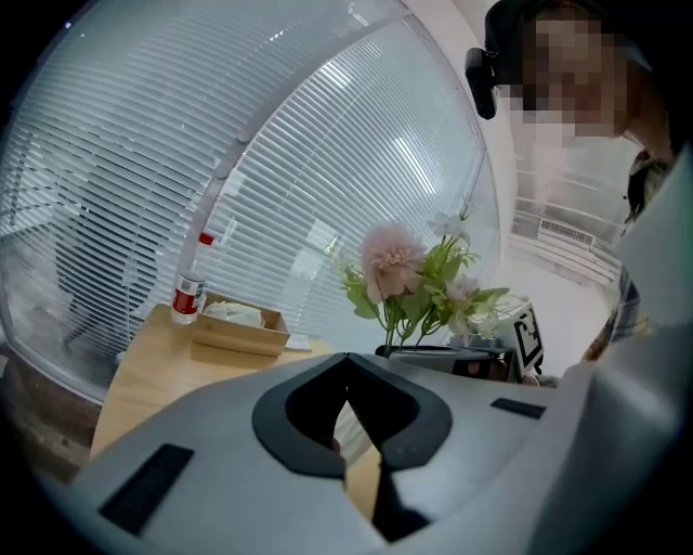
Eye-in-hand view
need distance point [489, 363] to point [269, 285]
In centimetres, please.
Looks like 51.6 centimetres.

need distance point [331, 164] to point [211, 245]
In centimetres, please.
Looks like 40.9 centimetres.

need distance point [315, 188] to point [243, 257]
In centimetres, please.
Looks like 28.6 centimetres.

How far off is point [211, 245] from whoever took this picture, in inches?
Point [211, 245] sits about 13.8 inches away.

